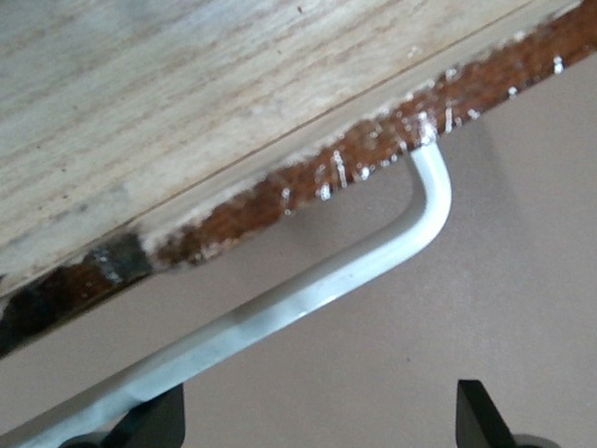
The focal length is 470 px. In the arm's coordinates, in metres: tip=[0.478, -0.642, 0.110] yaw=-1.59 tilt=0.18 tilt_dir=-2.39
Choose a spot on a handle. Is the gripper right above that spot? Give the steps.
Handle: pixel (322, 284)
Going straight down, the gripper lands at: (306, 290)
Error right in the image ≈ 0.002 m
Error up in the image ≈ 0.053 m
Image right, in the arm's axes = (cos(yaw), sin(yaw)) = (cos(-1.59), sin(-1.59)) = (-0.019, -1.000)
Image up, in the arm's axes = (-sin(yaw), cos(yaw)) = (1.000, -0.019)
Move = error right · image right + error up · image up = 0.002 · (-0.019, -1.000) + 0.053 · (1.000, -0.019) = (0.053, -0.003) m
Target = tip + move = (0.478, -0.642) + (0.053, -0.003) = (0.531, -0.645) m
Length of the move = √(0.053² + (-0.003)²) = 0.053 m
Lined up (within 0.02 m)? 0.053 ≥ 0.02, so no
